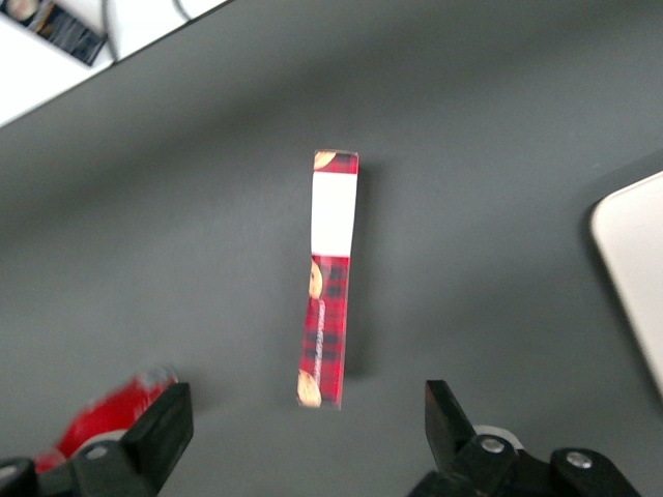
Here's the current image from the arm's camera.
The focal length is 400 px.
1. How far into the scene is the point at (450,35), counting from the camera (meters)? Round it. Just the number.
0.43
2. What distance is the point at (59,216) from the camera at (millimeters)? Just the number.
465
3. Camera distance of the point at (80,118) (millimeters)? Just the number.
463
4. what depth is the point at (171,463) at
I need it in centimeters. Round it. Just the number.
13
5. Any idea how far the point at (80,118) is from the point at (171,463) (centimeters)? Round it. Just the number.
47
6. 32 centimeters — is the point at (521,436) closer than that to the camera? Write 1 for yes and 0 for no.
0
